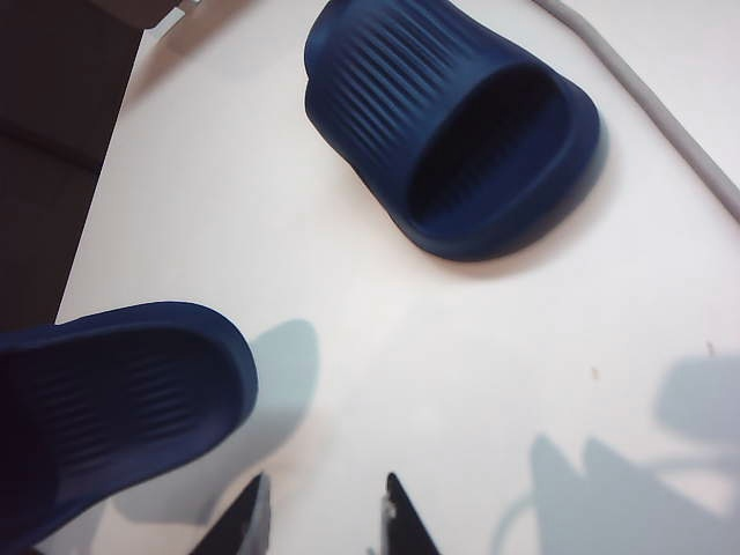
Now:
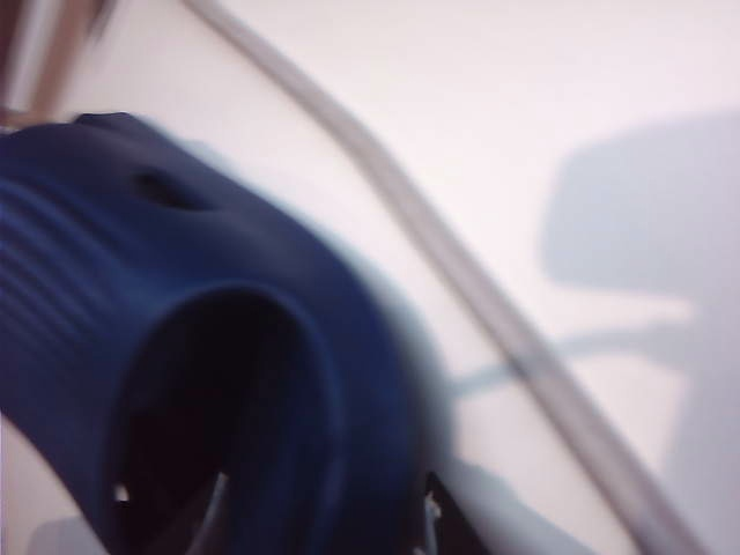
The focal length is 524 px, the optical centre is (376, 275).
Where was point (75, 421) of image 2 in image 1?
[436, 102]
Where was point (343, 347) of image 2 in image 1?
[574, 96]
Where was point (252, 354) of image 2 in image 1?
[518, 100]
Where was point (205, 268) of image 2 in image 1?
[516, 50]
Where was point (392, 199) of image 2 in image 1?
[591, 57]
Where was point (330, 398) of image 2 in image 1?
[570, 108]
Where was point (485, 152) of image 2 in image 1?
[653, 37]
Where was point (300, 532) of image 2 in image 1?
[542, 158]
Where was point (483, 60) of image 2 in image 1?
out of view
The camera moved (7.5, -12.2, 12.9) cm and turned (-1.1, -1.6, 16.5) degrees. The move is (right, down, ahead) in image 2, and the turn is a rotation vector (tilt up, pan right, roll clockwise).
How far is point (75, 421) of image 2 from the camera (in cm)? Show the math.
In image 1: (436, 102)
Lens distortion: small
With the camera's turn undone = (436, 102) rotated by (1.1, 1.6, -16.5) degrees = (398, 78)
Disparity in y = 78 − 421 = -343 px
Pixels from centre = 78 − 275 = -197 px
Depth = (focal length × move down − pixels from centre × move ahead) / disparity = (524 × (-12.2) − (-197) × 12.9) / (-343) = (-6392.8 − (-2541.3)) / (-343) = -3851.5 / (-343) = 11.2 cm
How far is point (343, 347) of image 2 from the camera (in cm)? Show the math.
In image 1: (574, 96)
Lens distortion: small
With the camera's turn undone = (574, 96) rotated by (1.1, 1.6, -16.5) degrees = (531, 31)
Disparity in y = 31 − 347 = -316 px
Pixels from centre = 31 − 275 = -244 px
Depth = (focal length × move down − pixels from centre × move ahead) / disparity = (524 × (-12.2) − (-244) × 12.9) / (-316) = (-6392.8 − (-3147.6)) / (-316) = -3245.2 / (-316) = 10.3 cm
